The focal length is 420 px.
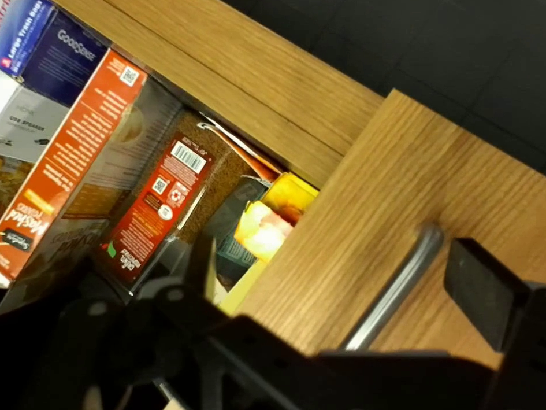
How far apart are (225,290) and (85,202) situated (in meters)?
0.149

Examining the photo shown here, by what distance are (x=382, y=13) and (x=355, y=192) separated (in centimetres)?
39.8

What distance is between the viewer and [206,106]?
25.1 cm

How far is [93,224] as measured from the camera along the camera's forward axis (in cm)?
41.4

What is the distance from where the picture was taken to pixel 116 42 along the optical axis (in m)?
0.258

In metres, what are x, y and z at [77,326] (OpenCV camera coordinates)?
(-0.045, 0.028, 0.096)

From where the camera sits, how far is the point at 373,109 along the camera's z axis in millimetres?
223

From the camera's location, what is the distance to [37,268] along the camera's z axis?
368 mm

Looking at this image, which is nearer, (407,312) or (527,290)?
(527,290)

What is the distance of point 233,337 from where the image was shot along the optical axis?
8.9 centimetres

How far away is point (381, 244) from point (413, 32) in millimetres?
398

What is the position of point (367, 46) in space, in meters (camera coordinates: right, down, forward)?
(0.113, -0.190, 0.515)

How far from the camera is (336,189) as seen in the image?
0.202m

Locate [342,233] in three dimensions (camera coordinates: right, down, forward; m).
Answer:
(0.032, 0.013, 0.200)

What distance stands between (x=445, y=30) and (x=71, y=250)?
475mm

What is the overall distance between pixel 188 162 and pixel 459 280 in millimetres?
288

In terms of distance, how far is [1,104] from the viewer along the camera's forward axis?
0.330 meters

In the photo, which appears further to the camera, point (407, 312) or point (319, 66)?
point (319, 66)

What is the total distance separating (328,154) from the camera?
0.225 meters

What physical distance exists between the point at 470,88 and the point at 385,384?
1.568 feet

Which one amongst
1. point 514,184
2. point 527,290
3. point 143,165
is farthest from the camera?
point 143,165

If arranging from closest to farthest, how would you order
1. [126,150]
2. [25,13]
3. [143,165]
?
[25,13], [126,150], [143,165]

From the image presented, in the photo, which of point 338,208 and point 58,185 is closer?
point 338,208
